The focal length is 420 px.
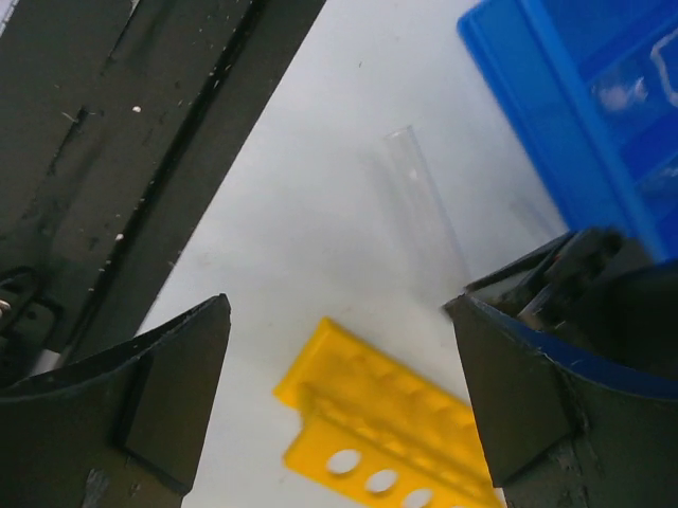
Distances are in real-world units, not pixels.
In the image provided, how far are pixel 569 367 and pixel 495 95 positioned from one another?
0.990ft

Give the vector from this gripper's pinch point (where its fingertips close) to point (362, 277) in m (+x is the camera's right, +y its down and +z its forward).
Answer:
(0.017, 0.001, 0.192)

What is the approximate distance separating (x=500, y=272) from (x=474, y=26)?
19.0 cm

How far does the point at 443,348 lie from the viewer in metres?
0.367

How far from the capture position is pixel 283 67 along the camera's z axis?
30.5cm

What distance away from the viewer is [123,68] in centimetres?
28.0

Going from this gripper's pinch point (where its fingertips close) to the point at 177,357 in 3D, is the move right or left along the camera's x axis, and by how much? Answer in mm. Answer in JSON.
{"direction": "left", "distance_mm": 41}

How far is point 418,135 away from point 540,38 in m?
0.106

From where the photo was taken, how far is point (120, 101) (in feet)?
0.928

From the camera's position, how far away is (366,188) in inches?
12.96

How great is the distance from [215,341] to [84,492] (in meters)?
0.065

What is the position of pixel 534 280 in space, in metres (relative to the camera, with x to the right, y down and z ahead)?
(0.086, 0.011, 0.186)

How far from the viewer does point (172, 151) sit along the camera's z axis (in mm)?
298

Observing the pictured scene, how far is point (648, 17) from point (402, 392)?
1.144 ft

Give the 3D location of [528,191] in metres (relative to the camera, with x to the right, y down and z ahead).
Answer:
(0.158, -0.056, 0.355)

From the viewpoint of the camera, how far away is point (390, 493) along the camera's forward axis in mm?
280

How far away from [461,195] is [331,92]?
0.439ft

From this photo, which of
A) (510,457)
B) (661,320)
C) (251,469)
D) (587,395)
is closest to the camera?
(587,395)

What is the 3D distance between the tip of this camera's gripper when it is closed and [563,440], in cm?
8.7

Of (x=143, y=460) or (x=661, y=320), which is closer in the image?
(x=143, y=460)

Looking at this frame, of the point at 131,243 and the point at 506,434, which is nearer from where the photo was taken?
the point at 506,434

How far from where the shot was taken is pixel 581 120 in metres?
0.266

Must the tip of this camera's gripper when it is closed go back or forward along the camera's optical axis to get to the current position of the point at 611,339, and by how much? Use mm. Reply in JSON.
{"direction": "forward", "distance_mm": 25}

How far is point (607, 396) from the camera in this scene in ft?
0.206

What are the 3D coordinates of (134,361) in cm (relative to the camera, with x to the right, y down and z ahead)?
(-4.4, 2.2, 8.7)

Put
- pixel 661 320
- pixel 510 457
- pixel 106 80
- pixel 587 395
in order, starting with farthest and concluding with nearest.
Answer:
pixel 106 80
pixel 661 320
pixel 510 457
pixel 587 395

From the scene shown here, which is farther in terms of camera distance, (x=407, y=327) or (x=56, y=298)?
(x=407, y=327)
